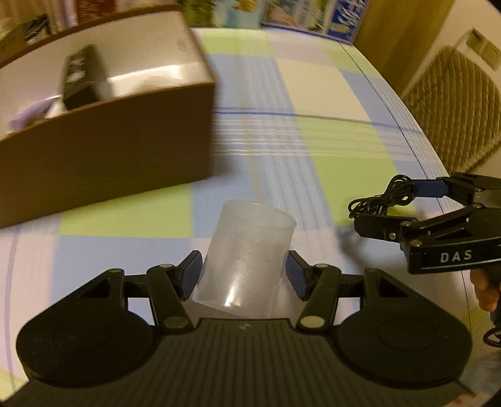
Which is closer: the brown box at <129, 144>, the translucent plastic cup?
the translucent plastic cup
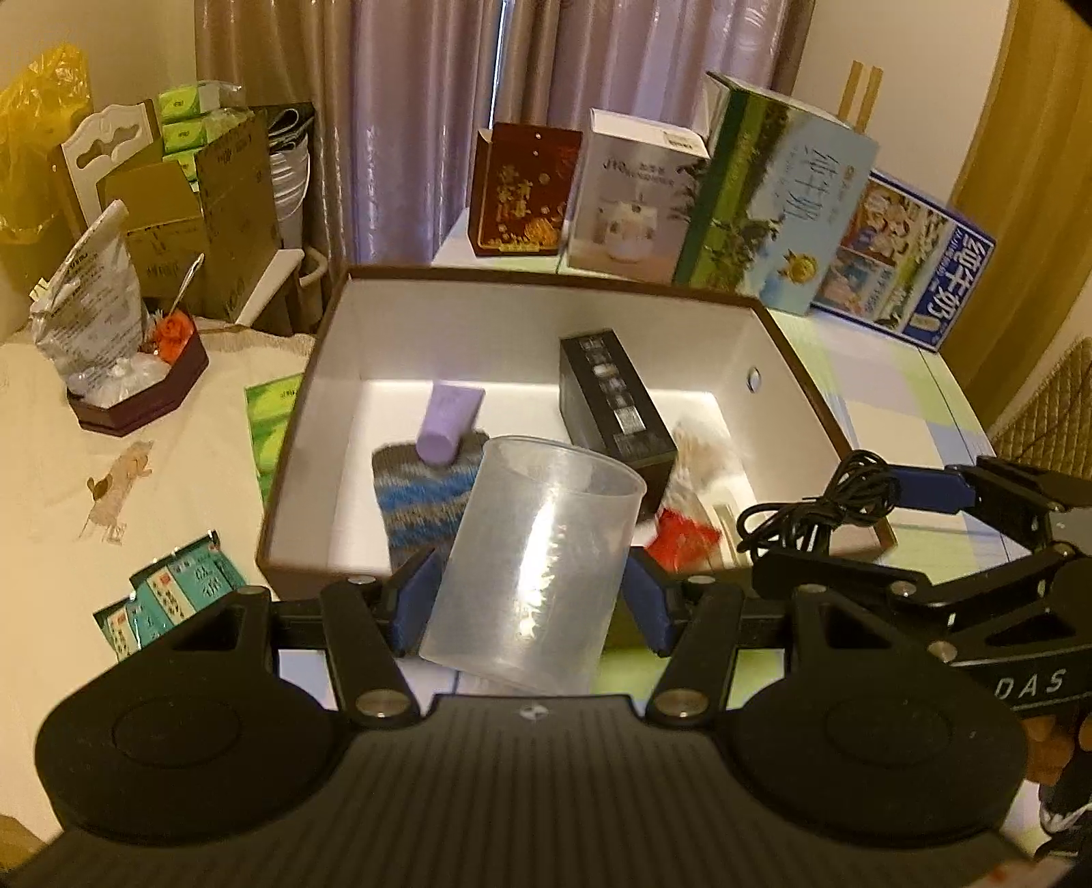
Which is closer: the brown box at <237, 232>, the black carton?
the black carton
